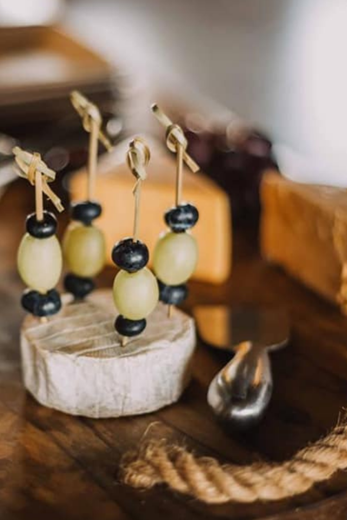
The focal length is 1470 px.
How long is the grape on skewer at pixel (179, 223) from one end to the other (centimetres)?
9.1 centimetres.
